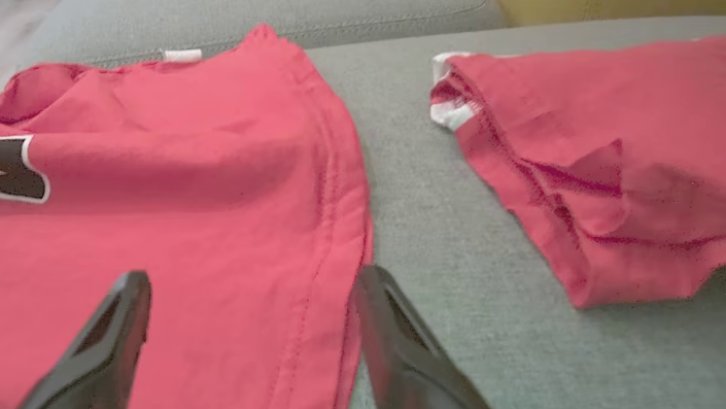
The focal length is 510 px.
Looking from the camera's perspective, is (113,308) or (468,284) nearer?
(113,308)

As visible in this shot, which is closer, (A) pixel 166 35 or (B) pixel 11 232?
(B) pixel 11 232

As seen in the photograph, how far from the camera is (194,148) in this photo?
7.93 inches

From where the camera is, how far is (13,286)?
6.46 inches

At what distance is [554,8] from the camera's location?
57.1 cm

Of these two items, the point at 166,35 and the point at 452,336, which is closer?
the point at 452,336

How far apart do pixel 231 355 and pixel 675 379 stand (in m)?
0.125

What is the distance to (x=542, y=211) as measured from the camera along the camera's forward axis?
0.669ft

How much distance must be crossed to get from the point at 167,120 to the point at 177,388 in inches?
6.63

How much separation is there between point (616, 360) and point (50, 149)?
0.214m

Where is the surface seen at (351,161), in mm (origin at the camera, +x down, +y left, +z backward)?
(-17, 5, -213)

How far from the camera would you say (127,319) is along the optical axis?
0.084 m

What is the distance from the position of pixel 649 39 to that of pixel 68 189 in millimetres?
372

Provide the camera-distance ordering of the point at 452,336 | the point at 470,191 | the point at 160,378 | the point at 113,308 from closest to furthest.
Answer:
the point at 113,308
the point at 160,378
the point at 452,336
the point at 470,191

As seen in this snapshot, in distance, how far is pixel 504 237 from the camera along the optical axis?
199mm

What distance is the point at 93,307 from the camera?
16.0 centimetres

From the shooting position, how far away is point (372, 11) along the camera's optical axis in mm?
549

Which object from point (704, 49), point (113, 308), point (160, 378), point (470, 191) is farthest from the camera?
point (704, 49)

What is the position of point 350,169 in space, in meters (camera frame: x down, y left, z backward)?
(-0.014, 0.005, -0.210)

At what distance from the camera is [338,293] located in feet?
0.547

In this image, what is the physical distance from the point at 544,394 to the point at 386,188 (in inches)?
3.93

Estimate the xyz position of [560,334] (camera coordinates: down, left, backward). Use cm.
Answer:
(4.0, -5.8, -16.7)

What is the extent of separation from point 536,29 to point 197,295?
341 millimetres
